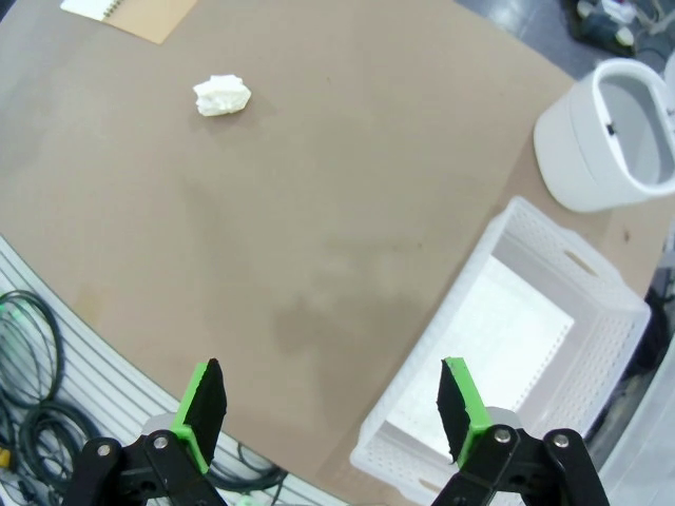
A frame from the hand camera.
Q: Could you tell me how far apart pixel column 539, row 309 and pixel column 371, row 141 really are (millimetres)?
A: Approximately 264 mm.
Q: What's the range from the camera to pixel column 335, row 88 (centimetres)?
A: Depth: 40.4 cm.
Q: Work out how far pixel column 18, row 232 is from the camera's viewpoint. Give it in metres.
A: The camera is 0.413 m from pixel column 18, row 232.
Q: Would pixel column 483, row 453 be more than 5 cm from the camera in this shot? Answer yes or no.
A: yes
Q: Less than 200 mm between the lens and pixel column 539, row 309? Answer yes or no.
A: no
